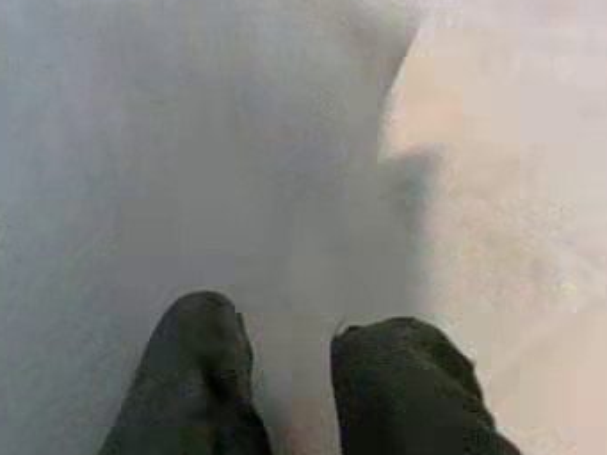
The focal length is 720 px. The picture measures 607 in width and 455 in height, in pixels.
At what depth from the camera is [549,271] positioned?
0.30 meters

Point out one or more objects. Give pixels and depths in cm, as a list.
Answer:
- mattress (590, 176): 34.1 cm

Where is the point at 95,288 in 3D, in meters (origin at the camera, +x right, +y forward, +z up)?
(-0.028, 0.094, -0.008)

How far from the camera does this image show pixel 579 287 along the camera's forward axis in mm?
292

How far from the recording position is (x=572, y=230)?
318 mm

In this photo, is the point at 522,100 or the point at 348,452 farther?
the point at 522,100

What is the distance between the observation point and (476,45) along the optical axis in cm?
46.9

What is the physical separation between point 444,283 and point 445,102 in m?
0.15

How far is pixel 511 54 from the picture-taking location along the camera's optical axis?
447 mm

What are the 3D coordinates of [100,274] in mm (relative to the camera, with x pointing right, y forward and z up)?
(-28, 97, -6)

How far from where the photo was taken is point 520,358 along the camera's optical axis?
0.899 ft

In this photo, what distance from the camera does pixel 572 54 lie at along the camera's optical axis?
1.402 ft

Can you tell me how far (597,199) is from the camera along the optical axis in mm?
328

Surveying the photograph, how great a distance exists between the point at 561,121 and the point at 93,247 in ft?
1.07

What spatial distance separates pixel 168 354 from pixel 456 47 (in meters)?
0.43
